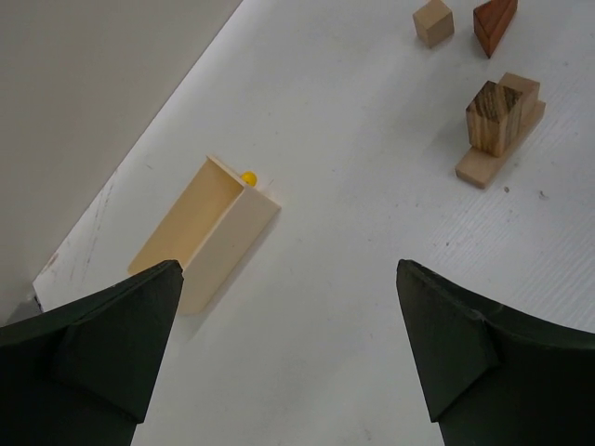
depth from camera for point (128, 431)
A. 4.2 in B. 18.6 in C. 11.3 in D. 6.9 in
A
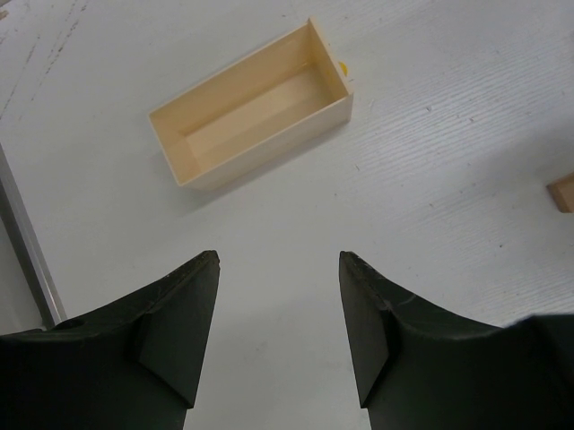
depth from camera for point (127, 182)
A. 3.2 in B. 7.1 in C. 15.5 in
C
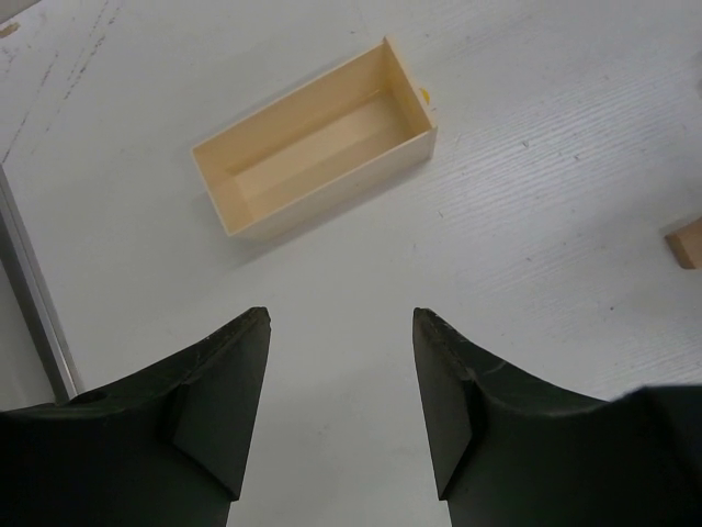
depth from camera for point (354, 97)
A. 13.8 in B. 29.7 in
A
